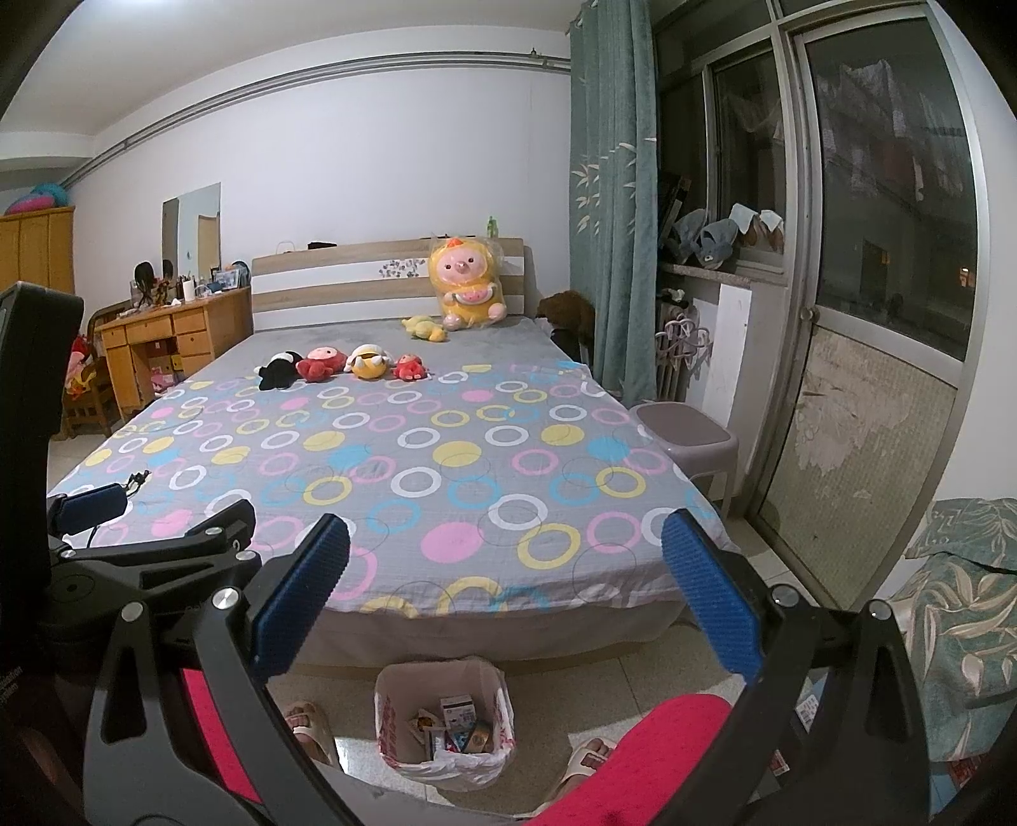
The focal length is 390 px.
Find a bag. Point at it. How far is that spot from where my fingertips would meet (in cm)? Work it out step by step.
Where the fingertips would meet: at (512, 516), depth ≈ 12.9 cm
Bag: at (461, 265), depth ≈ 198.5 cm
Forward = object depth - fingertip depth = 198.5 - 12.9 = 185.6 cm
Right of the fingertips ≈ -26.0 cm
Down from the fingertips ≈ -79.8 cm
Straight-line distance = sqrt(forward^2 + right^2 + down^2) = sqrt(185.6^2 + (-26.0)^2 + (-79.8)^2) = 203.7 cm
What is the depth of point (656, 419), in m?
1.064
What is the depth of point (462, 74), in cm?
178.9
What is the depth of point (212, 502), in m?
0.639
